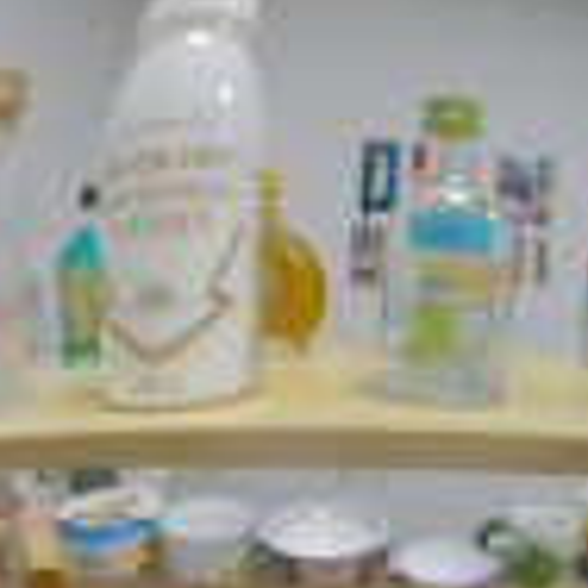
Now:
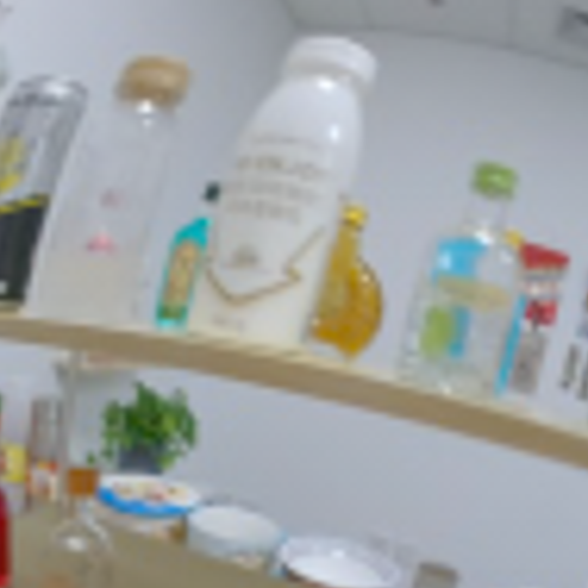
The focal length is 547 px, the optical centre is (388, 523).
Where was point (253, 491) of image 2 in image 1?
hidden
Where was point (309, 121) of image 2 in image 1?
[191, 91]
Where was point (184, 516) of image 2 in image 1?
[154, 524]
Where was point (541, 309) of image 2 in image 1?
hidden
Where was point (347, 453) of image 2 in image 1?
hidden
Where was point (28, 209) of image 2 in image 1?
out of view
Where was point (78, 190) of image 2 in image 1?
out of view
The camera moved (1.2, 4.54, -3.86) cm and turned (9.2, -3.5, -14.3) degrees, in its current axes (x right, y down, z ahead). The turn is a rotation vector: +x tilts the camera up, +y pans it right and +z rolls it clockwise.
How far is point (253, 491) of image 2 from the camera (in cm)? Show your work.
Match in image 1: hidden, so can't triangulate
Depth ≈ 216.7 cm
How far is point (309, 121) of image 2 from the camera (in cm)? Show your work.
Match in image 1: (191, 91)
Lens distortion: too large to triangulate
Depth ≈ 16.9 cm
